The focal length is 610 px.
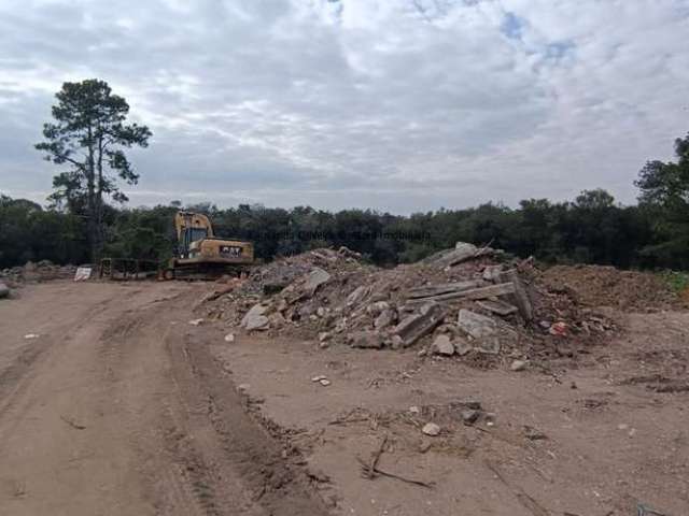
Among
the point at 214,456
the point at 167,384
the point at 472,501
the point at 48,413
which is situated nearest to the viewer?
the point at 472,501

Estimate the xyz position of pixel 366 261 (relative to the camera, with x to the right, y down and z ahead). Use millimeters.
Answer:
(623, 106, 17219)

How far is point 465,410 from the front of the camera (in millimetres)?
5387

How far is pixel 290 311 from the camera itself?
35.8 ft

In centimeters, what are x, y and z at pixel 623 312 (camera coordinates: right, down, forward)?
(540, 105, 1177)

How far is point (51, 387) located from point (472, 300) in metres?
5.69

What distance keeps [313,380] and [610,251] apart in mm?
35042

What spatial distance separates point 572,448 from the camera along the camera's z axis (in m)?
4.69

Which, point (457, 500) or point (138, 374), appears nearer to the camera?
point (457, 500)

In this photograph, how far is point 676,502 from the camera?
383 cm

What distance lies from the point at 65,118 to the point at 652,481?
31846 millimetres

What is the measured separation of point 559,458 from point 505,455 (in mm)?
407

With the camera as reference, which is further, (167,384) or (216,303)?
(216,303)

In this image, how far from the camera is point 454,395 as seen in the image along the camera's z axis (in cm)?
612

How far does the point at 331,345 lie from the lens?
8805mm

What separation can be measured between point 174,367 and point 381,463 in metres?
4.13

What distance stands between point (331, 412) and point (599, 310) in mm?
7579

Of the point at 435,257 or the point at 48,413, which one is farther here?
the point at 435,257

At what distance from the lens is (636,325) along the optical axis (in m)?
10.4

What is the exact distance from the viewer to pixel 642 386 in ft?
21.9

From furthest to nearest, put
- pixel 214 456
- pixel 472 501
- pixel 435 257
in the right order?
pixel 435 257
pixel 214 456
pixel 472 501

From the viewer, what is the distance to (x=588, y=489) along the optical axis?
13.0 ft

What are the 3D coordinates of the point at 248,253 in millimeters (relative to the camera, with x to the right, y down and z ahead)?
(-3739, -188, 23656)
